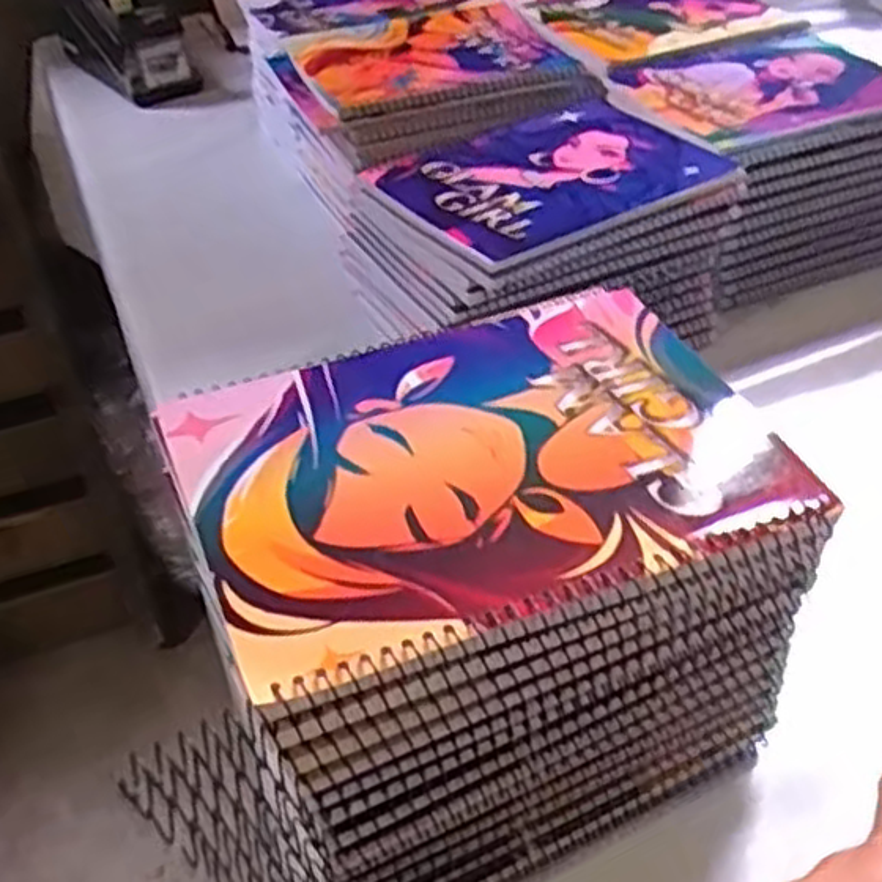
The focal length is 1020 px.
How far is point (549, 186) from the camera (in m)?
0.641
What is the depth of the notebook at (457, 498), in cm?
35.7
